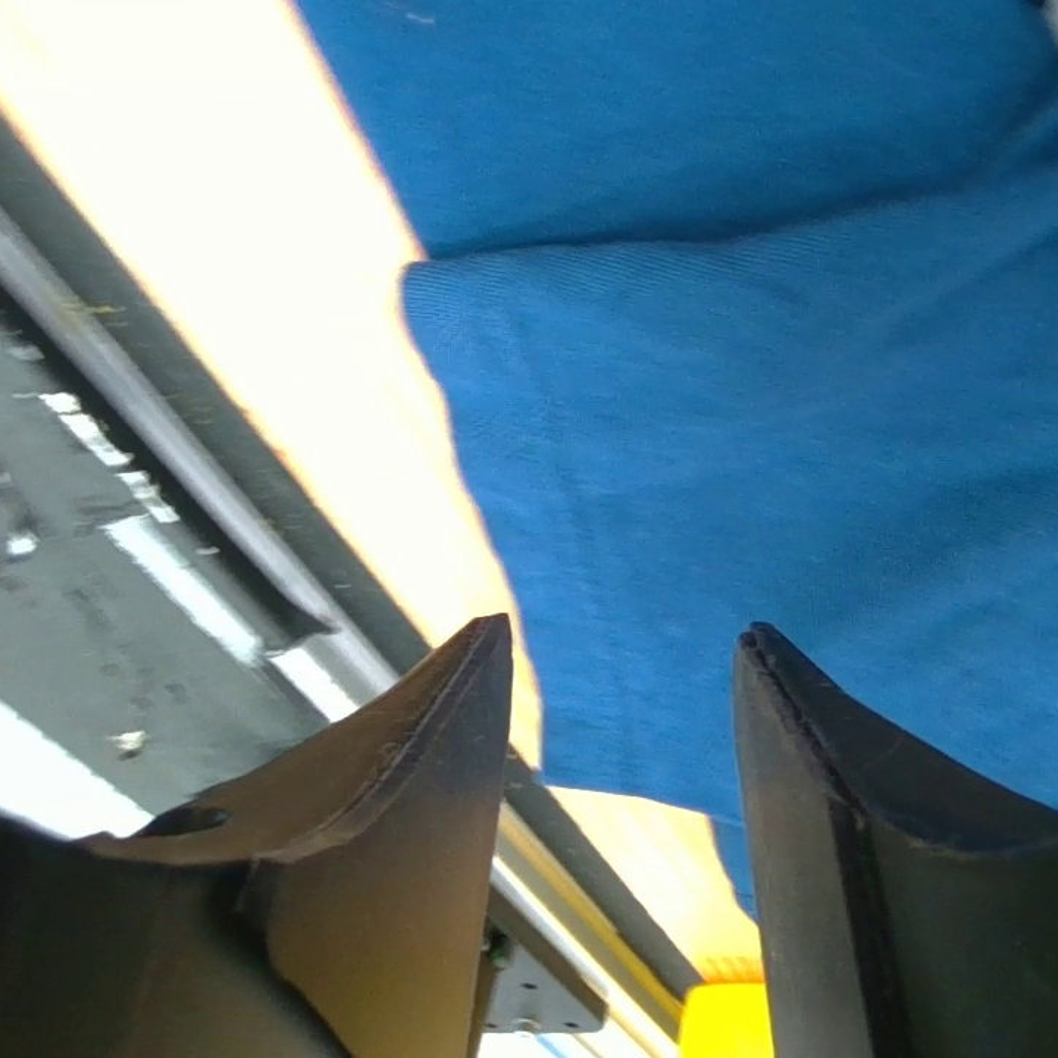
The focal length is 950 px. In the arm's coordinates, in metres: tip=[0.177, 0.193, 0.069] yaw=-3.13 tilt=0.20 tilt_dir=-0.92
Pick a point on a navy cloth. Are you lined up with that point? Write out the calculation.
Navy cloth: at (1016, 369)
Going straight down, the gripper lands at: (652, 424)
Offset right in the image ~ 0.067 m
Offset up in the image ~ 0.018 m
Image right, in the arm's axes = (cos(yaw), sin(yaw)) = (cos(-3.13), sin(-3.13)) = (-1.000, -0.012)
Image up, in the arm's axes = (-sin(yaw), cos(yaw)) = (0.012, -1.000)
Move = offset right * image right + offset up * image up = 0.067 * (-1.000, -0.012) + 0.018 * (0.012, -1.000) = (-0.067, -0.019) m
New position = tip + move = (0.177, 0.193) + (-0.067, -0.019) = (0.110, 0.174) m
Length of the move = sqrt((-0.067)**2 + (-0.019)**2) = 0.070 m
Lined up (within 0.02 m)? 0.070 >= 0.02, so no
